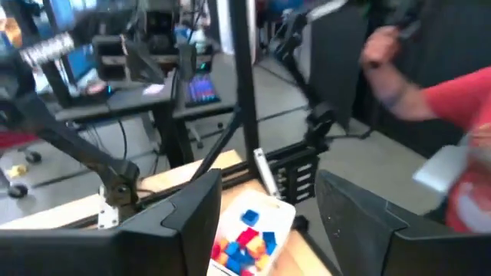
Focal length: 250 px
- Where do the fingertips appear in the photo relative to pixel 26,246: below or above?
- above
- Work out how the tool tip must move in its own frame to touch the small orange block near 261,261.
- right: 0.017 m, down: 0.334 m, forward: 0.278 m
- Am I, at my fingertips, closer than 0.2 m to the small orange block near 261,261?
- nope
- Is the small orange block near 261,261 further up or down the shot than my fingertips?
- down
